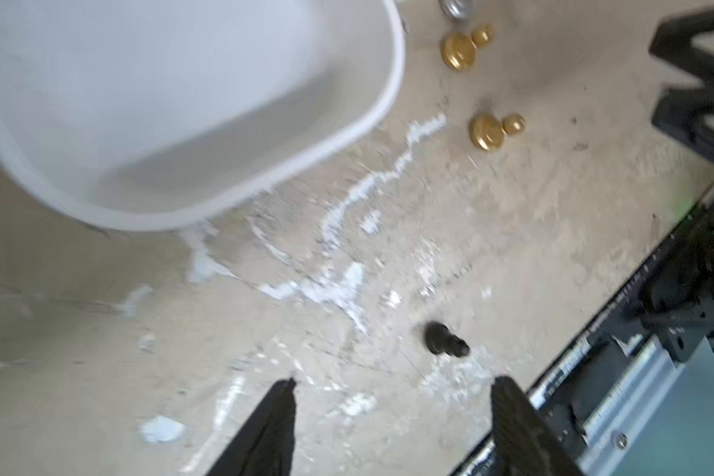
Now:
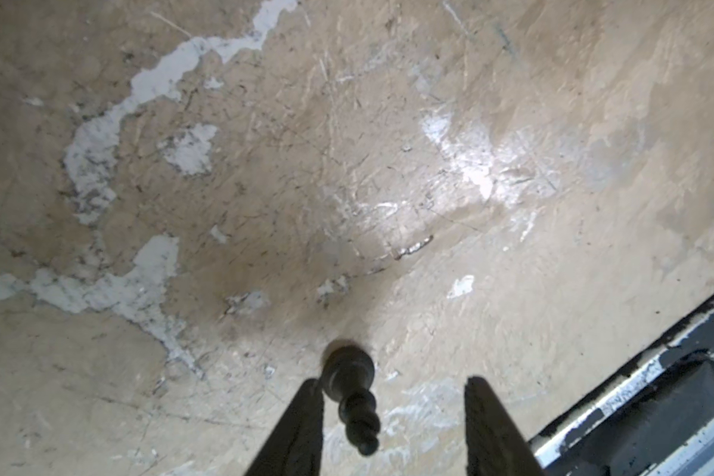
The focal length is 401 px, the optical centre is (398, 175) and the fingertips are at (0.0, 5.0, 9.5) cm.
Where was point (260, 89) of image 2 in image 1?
[397, 194]
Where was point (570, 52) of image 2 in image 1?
[520, 176]
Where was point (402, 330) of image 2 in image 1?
[460, 316]
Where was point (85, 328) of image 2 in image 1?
[321, 311]
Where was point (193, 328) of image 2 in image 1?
[367, 312]
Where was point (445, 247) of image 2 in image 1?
[477, 271]
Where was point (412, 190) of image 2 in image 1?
[460, 241]
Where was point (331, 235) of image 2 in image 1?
[426, 264]
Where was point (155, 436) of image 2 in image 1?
[347, 376]
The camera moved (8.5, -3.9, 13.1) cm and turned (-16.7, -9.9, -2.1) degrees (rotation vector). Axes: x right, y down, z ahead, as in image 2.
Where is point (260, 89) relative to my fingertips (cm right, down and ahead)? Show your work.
Same point in image 1: (397, 194)
Lens distortion: small
Corrected for the turn = (397, 194) rotated by (16.7, 9.9, 2.1) degrees = (470, 76)
Shift in x = 470 − 260 = 210 px
Pixels from centre = 470 − 398 = 72 px
Depth = (focal length × move right − pixels from centre × move ahead) ÷ shift = (401 × 8.5 − 72 × 13.1) ÷ 210 = (3408.5 − 943.2) ÷ 210 = 2465.3 ÷ 210 = 11.7 cm
Right of the camera ≈ -4.1 cm
Down from the camera ≈ -2.3 cm
From the fingertips = (right, down, depth) − fingertips = (-4.1, -2.3, 11.7) − (0.0, 5.0, 9.5) = (-4.1, -7.3, 2.2) cm
If I closed now, would that point be between the fingertips? no
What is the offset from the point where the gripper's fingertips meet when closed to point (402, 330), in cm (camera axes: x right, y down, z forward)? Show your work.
Same point in image 1: (460, 316)
Lens distortion: small
Corrected for the turn = (460, 316) rotated by (16.7, 9.9, 2.1) degrees = (525, 200)
Shift in y = 200 − 330 = -130 px
Pixels from centre = 200 − 175 = 25 px
Depth = (focal length × move down − pixels from centre × move ahead) ÷ shift = (401 × (-3.9) − 25 × 13.1) ÷ (-130) = (-1563.9 − 327.5) ÷ (-130) = -1891.4 ÷ (-130) = 14.5 cm
Right of the camera ≈ 0.2 cm
Down from the camera ≈ 5.2 cm
From the fingertips = (right, down, depth) − fingertips = (0.2, 5.2, 14.5) − (0.0, 5.0, 9.5) = (0.2, 0.2, 5.0) cm
If I closed now, would that point be between the fingertips? no
